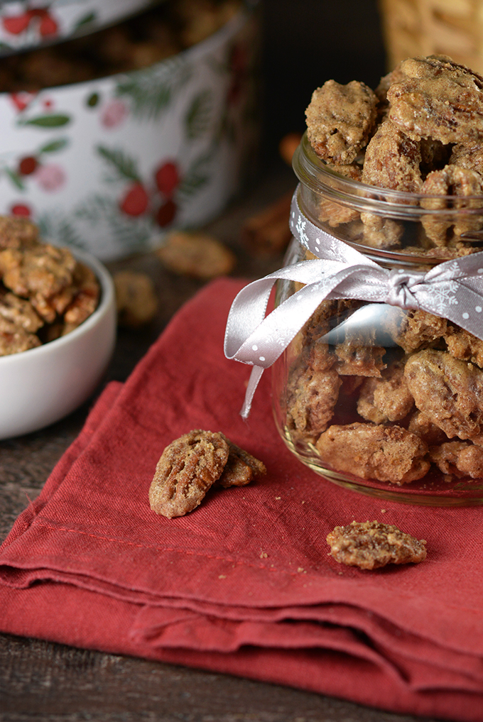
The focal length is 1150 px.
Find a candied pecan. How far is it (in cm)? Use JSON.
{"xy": [375, 451], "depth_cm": 34.0}
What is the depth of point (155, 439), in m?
0.38
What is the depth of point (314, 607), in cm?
30.6
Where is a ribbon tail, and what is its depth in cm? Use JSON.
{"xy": [251, 390], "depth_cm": 37.2}
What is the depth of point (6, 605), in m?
0.32
